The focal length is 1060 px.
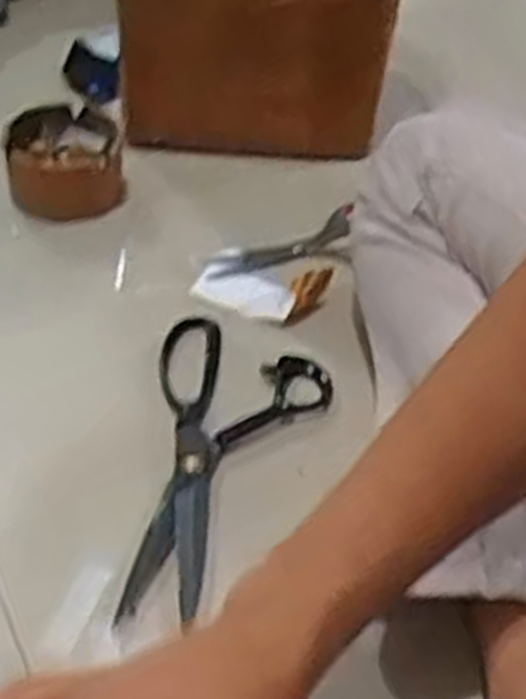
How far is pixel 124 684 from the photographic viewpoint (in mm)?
443

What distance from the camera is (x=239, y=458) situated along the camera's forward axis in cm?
60.3

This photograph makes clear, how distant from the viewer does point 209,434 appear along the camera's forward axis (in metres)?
0.617

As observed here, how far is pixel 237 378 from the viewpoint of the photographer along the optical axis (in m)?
0.651

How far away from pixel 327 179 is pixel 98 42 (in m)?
0.232

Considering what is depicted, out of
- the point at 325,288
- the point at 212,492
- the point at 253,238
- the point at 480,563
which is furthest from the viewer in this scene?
the point at 253,238

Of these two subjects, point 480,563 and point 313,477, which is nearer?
point 480,563

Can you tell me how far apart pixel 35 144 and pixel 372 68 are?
253mm

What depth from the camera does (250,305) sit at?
0.696 meters

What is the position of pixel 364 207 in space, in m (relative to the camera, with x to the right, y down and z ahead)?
(0.062, -0.087, 0.640)

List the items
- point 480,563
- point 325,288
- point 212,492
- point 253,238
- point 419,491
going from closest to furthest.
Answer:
point 419,491 < point 480,563 < point 212,492 < point 325,288 < point 253,238

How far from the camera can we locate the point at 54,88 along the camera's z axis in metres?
0.863

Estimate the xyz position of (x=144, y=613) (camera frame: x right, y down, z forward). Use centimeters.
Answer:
(-5.9, 13.2, 55.0)

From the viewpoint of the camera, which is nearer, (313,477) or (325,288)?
(313,477)

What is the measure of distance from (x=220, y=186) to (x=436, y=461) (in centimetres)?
40.4

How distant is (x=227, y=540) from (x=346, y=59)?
0.379 meters

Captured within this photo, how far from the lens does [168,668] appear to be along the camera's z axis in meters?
0.437

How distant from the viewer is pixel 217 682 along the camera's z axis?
421 mm

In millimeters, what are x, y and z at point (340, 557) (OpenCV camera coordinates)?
(32, 84, 434)

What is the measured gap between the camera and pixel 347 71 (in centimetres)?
78.0

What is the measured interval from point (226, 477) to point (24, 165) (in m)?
0.273

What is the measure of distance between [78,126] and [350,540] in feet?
1.395

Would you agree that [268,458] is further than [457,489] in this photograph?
Yes
